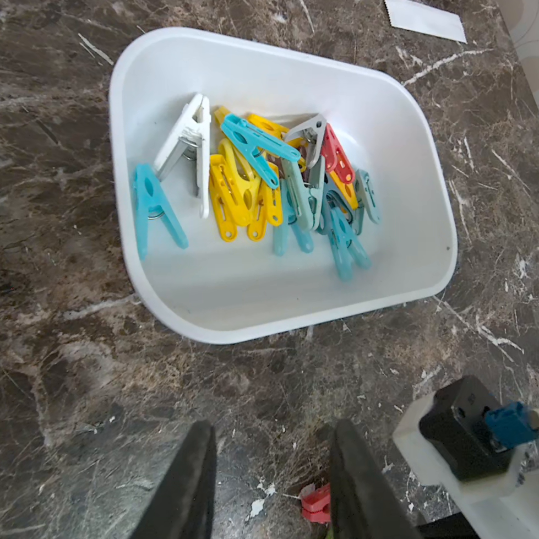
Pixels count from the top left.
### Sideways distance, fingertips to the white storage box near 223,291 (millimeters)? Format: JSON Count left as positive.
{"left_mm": 32}

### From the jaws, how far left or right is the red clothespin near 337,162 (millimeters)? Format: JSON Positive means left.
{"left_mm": -56}

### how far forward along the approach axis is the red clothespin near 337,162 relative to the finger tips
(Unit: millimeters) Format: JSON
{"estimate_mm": 241}

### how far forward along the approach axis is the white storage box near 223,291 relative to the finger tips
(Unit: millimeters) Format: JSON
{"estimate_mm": 143}

